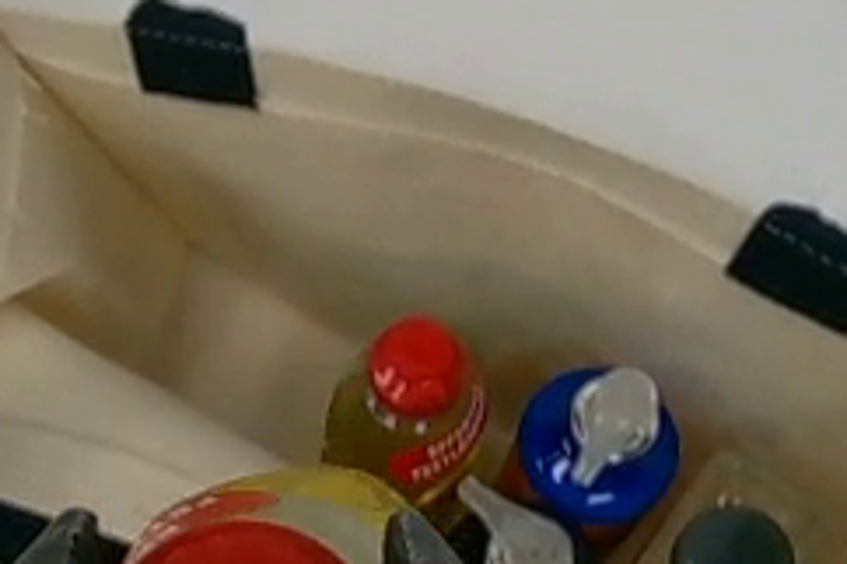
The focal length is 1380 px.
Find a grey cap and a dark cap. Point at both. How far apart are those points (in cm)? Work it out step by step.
Grey cap: at (519, 544), depth ≈ 42.0 cm
Dark cap: at (733, 558), depth ≈ 41.6 cm
Difference in the image plane ≈ 6.4 cm
Depth difference = 42.0 - 41.6 = 0.4 cm
Total distance = √(difference in the image plane² + depth difference²) = √(6.4² + 0.4²) = 6.4 cm
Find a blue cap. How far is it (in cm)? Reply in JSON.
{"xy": [593, 439], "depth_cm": 43.9}
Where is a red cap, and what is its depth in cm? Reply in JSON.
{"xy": [414, 376], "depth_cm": 41.9}
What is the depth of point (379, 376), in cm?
42.3
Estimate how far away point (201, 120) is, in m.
0.443
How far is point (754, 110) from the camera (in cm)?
67.0
